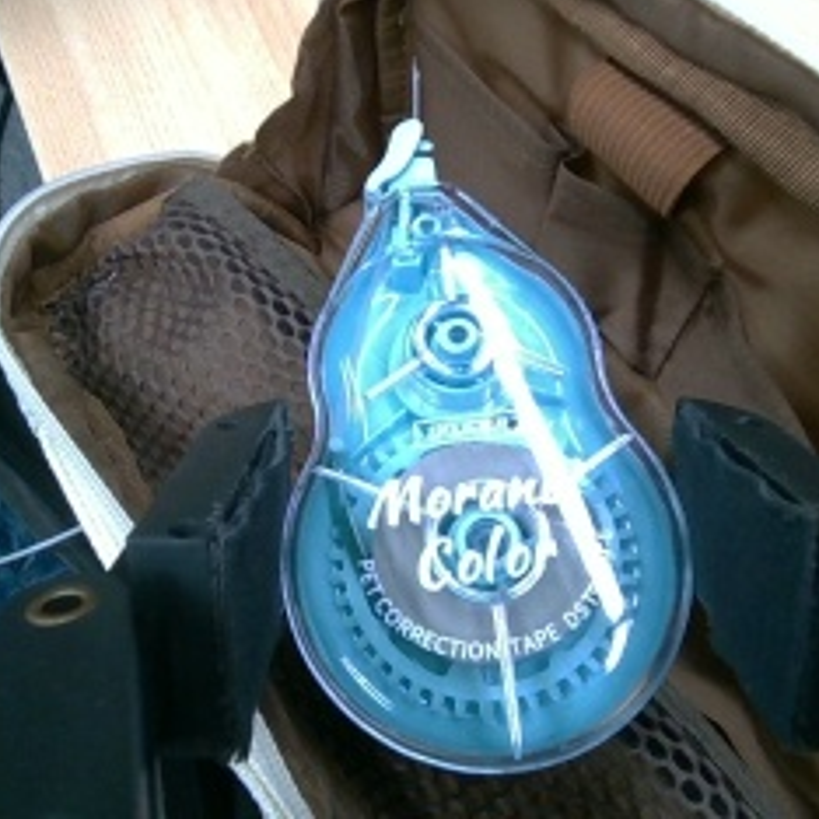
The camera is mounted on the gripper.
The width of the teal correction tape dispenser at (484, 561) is 0.04m.
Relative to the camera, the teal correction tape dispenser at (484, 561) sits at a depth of 0.08m.
